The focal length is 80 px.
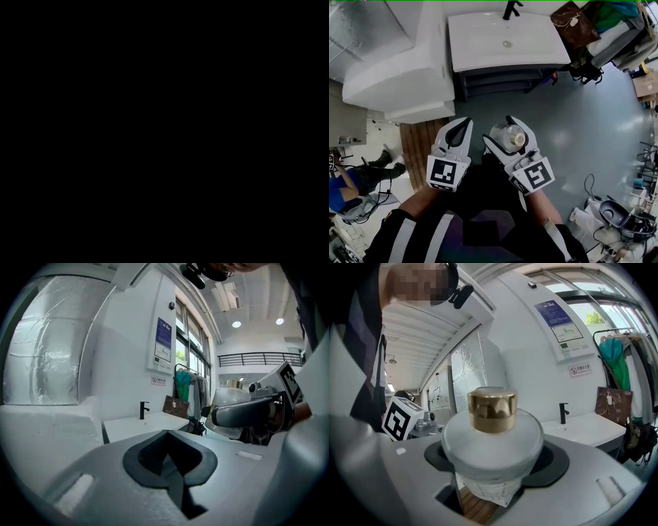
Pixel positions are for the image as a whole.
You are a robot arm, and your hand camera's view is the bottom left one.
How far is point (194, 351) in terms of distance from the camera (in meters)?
2.30

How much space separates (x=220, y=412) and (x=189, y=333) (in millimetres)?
2726

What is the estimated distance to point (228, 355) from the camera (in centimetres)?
343.0

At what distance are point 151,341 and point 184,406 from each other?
94.7cm

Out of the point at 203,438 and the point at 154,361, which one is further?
the point at 154,361

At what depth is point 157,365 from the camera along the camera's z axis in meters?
0.91

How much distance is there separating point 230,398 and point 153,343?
3.257 feet

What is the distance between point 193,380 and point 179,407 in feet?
1.59

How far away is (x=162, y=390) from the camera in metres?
1.03

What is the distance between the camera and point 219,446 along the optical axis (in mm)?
56

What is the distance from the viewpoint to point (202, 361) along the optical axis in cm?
286.2

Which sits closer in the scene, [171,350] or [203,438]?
[203,438]

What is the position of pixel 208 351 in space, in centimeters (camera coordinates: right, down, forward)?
(224.4, -216.7, 343.7)

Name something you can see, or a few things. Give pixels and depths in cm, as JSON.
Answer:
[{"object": "held bottle", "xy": [229, 400], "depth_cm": 10.0}]

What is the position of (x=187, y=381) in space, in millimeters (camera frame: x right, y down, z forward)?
(343, -192, 1165)

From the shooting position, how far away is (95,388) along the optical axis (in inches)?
19.61

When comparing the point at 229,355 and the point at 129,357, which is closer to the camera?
the point at 129,357

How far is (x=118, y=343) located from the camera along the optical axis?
1.934ft
